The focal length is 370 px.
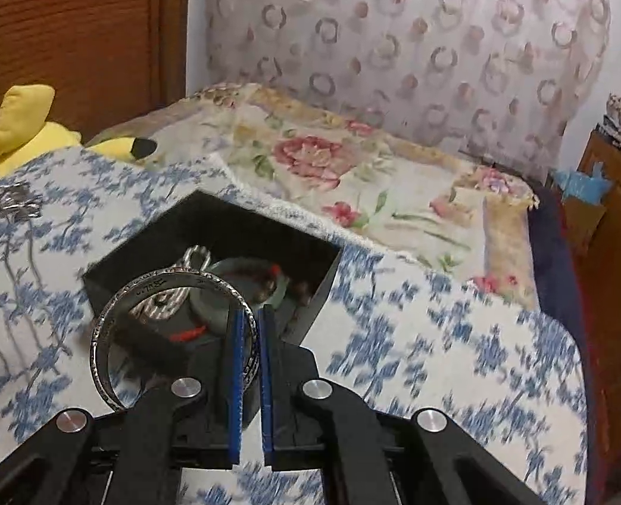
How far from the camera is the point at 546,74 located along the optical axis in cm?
146.9

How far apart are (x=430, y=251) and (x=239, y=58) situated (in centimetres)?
178.6

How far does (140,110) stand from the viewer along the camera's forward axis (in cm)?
117.2

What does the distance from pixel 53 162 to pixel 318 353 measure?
0.406 m

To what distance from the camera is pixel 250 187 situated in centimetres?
85.6

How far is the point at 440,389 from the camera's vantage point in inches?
9.77

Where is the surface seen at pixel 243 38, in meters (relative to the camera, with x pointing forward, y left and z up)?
(1.897, 0.360, 1.272)

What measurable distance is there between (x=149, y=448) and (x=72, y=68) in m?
1.134

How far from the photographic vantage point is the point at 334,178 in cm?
101.7

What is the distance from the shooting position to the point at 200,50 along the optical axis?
200.2 centimetres

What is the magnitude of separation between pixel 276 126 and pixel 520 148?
4.625 ft

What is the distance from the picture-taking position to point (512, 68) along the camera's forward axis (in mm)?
1536

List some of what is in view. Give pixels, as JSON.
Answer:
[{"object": "silver bangle", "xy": [109, 330]}, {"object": "pearl strand", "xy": [187, 262]}, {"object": "box", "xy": [306, 294]}]

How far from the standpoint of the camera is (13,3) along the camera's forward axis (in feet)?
1.650

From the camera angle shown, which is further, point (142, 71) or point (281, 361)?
point (142, 71)

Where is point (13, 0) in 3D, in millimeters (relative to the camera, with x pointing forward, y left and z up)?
(497, 684, 601)

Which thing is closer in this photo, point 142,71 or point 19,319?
point 19,319

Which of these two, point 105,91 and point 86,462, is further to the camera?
point 105,91
